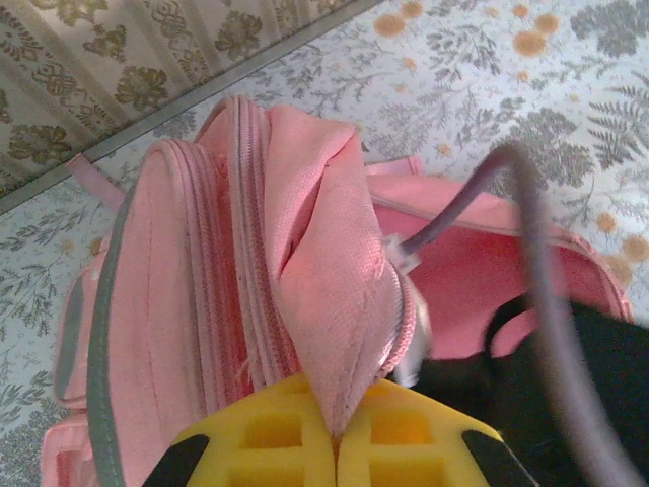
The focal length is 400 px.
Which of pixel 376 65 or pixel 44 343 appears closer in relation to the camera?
pixel 44 343

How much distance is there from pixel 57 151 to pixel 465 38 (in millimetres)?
550

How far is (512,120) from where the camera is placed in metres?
0.47

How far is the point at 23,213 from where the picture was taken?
47.7 cm

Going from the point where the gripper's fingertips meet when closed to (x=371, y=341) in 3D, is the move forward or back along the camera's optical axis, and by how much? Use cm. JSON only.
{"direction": "back", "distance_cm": 2.1}

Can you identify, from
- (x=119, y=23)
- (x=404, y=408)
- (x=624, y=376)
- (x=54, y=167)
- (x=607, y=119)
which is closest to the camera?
(x=404, y=408)

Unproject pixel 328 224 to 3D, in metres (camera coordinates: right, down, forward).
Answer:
(0.000, -0.004, 0.089)

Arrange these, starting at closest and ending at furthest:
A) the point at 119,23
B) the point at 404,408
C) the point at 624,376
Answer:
1. the point at 404,408
2. the point at 624,376
3. the point at 119,23

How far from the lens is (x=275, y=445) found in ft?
0.24

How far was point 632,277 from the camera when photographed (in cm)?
40.6

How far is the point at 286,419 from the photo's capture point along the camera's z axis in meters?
0.07

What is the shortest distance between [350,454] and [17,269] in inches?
21.15

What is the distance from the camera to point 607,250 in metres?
0.42

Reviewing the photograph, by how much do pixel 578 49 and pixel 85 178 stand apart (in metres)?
0.64

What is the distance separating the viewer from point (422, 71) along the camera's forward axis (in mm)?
502

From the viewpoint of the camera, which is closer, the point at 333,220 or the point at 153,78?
the point at 333,220

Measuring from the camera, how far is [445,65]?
0.50 meters

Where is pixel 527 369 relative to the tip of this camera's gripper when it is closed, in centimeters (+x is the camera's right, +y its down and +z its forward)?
(6.0, 0.5, 2.8)

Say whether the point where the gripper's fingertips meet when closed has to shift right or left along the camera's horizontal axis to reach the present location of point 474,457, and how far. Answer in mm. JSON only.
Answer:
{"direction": "right", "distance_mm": 20}

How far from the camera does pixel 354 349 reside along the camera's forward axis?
2.83 inches

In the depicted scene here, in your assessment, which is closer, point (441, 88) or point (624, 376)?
point (624, 376)

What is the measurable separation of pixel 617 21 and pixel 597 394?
0.59 metres

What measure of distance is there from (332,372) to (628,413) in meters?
0.09

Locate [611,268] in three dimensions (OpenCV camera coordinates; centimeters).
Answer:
(29.8, 2.5, 41.0)

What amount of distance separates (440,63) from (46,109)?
47.8 cm

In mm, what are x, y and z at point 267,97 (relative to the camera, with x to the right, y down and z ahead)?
(-78, -187, 504)

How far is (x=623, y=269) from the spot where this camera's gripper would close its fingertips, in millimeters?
440
